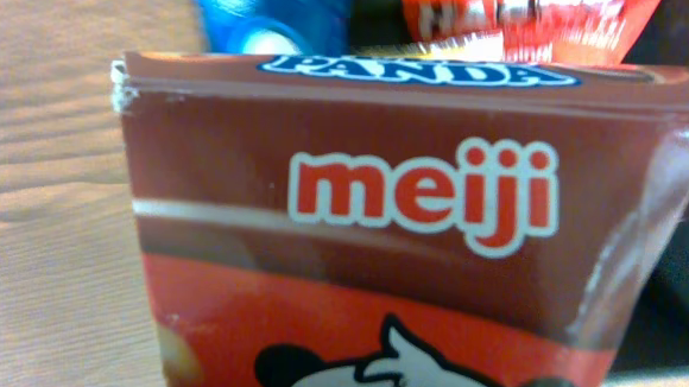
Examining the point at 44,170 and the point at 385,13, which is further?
the point at 44,170

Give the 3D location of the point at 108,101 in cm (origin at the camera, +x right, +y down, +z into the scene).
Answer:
(-13.6, -5.3, 22.5)

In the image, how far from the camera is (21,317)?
257 mm

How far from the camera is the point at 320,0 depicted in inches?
4.99

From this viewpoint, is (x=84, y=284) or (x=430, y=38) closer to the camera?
(x=430, y=38)

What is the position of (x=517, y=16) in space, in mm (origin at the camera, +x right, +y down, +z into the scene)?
(75, -77, 164)

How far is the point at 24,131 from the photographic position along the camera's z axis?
0.232 m

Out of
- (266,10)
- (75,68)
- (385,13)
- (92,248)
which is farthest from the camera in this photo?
(92,248)

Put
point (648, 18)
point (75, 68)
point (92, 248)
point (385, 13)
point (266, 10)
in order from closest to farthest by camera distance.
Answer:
point (266, 10) < point (648, 18) < point (385, 13) < point (75, 68) < point (92, 248)

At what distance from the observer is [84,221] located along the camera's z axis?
0.241 meters

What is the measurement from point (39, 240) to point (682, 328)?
13.91 inches

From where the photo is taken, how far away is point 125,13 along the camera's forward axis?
215 millimetres

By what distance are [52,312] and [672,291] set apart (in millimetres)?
356

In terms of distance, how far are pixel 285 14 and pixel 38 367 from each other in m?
0.292

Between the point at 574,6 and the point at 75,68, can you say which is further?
the point at 75,68

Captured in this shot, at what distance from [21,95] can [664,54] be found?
33.6 cm

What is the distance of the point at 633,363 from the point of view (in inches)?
6.14

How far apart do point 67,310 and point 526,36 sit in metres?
0.310

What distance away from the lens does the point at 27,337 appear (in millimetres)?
259

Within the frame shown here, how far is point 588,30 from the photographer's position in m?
0.157

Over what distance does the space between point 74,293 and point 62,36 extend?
0.158m

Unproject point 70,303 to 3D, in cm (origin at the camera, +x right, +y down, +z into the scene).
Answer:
(-17.8, 7.1, 25.2)

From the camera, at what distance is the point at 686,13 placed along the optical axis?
159 millimetres
